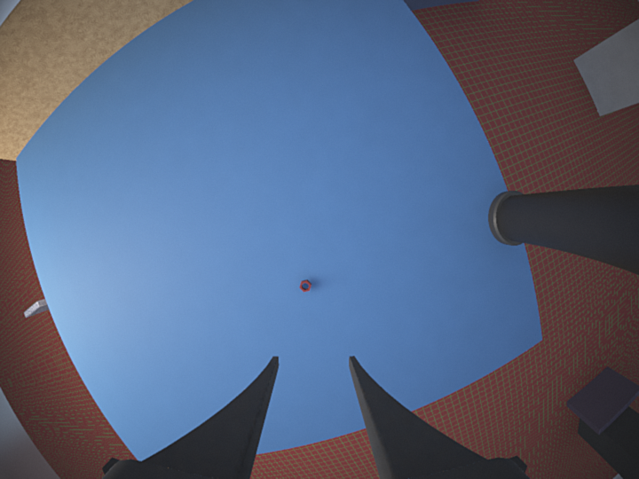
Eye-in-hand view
Q: Judge whether the nut at x=305, y=289 lies more than 80 centimeters away from the camera. Reply YES or NO.
A: NO
Q: I want to know how far the spot at pixel x=437, y=283 is from the spot at pixel x=59, y=386. I need it in centimetres. Leave out the unit.
A: 275.3
Q: Tell me the distance between the spot at pixel x=161, y=154 and the nut at x=305, y=289. I need it in centimetres. Leave out the unit.
A: 33.4
Q: Camera-wise, the spot at pixel x=95, y=96 or the spot at pixel x=534, y=249, which is closer?
A: spot at pixel x=95, y=96
Q: How much extra distance from the camera does the spot at pixel x=59, y=386 have compared with the spot at pixel x=96, y=31 (centimetres)? Leave out the unit.
A: 108.0
